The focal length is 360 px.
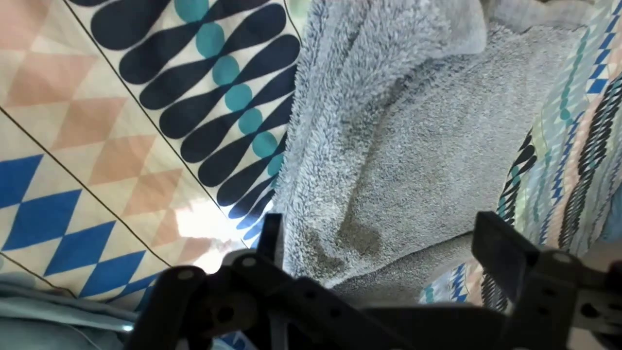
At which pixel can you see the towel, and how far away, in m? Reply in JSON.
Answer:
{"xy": [428, 145], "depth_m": 0.300}

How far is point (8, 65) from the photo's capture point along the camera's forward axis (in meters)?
0.141

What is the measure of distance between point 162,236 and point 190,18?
12.9cm

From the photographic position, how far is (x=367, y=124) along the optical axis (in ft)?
0.681

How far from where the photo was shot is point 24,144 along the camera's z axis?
15.7cm

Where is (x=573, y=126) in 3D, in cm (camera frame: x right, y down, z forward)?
(43.7, -8.5, 60.0)

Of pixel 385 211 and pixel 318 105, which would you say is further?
pixel 385 211

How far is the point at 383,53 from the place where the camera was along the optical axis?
183 millimetres

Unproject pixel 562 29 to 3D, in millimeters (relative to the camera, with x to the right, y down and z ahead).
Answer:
(231, -137, 330)

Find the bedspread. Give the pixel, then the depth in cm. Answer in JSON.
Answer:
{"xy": [131, 126], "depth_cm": 18.3}

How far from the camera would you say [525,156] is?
51.8cm

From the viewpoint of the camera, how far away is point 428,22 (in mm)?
177

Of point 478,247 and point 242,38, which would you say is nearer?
point 478,247

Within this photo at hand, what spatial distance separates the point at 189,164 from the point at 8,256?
0.096 metres

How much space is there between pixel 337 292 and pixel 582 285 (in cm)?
26.6

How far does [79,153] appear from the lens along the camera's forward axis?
6.82 inches

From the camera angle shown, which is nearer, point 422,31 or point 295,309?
point 295,309

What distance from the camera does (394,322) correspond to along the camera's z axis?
0.294 ft

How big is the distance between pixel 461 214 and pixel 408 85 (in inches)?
9.37
